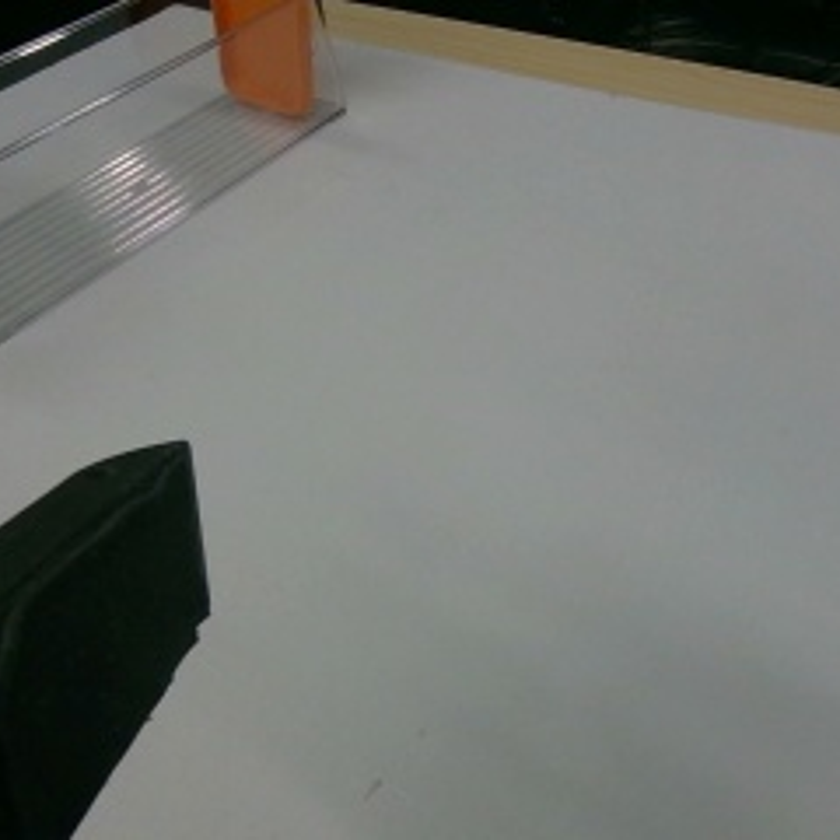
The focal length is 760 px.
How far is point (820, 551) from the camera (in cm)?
24.5
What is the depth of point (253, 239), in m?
0.388
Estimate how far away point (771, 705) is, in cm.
21.4
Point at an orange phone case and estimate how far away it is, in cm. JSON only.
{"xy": [285, 89], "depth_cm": 45.0}
